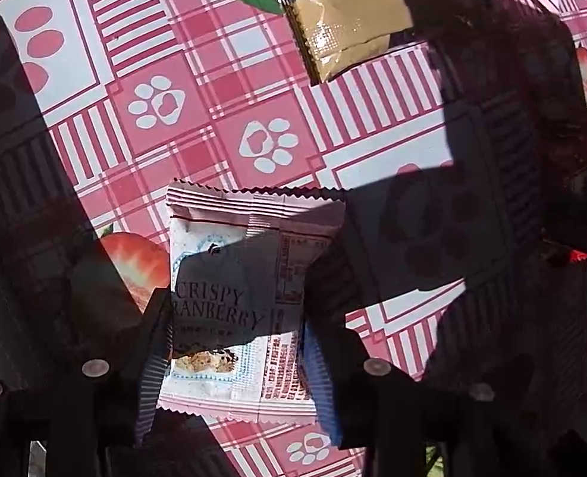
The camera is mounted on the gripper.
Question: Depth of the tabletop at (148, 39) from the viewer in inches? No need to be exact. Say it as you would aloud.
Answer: four inches

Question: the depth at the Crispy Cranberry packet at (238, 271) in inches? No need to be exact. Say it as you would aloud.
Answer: four inches

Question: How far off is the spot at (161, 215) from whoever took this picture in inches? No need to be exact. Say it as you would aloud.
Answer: five inches

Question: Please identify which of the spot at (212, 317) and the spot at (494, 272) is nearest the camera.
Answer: the spot at (212, 317)

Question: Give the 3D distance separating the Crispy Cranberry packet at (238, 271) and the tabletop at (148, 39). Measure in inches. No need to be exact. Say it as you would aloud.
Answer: three inches

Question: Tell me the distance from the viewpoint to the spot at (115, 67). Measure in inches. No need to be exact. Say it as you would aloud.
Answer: four inches

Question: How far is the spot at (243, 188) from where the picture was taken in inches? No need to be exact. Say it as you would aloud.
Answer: five inches

